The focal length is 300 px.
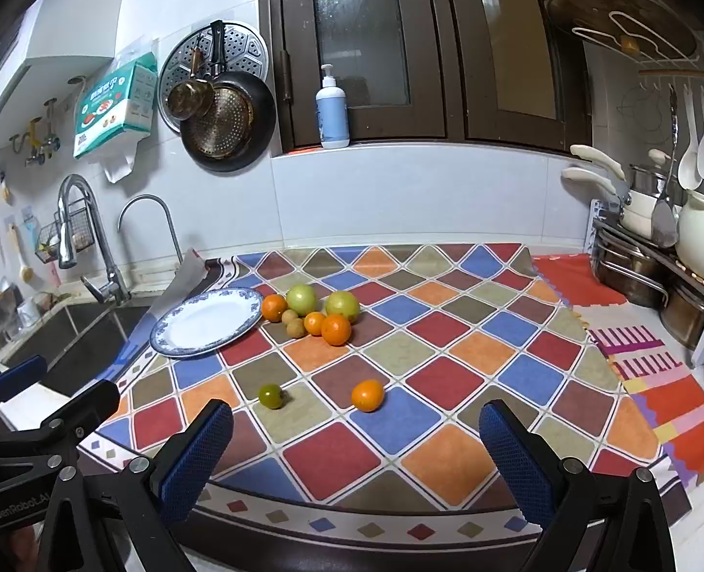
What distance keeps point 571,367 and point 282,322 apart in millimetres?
417

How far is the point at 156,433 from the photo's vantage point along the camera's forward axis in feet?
0.863

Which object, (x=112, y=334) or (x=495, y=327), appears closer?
(x=495, y=327)

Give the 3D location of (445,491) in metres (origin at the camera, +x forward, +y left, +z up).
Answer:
(0.196, -0.078, -0.168)

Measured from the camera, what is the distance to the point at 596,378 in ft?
0.888

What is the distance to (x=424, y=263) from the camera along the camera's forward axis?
599 mm

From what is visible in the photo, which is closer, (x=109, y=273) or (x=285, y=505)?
(x=285, y=505)

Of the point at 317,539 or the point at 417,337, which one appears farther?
the point at 417,337

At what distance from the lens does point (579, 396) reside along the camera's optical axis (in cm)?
25.6

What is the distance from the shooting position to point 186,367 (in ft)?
1.231

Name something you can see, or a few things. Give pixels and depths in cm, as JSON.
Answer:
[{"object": "plate", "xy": [191, 329], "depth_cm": 46.3}]

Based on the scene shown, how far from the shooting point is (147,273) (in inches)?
28.45

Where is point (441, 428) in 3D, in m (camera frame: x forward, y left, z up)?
(0.259, -0.087, -0.138)

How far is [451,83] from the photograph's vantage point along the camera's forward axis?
0.526 metres

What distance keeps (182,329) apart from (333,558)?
0.444m

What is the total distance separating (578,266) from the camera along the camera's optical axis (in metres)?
0.539

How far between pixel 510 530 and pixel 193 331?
1.681 ft

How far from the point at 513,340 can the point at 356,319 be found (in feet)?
0.768
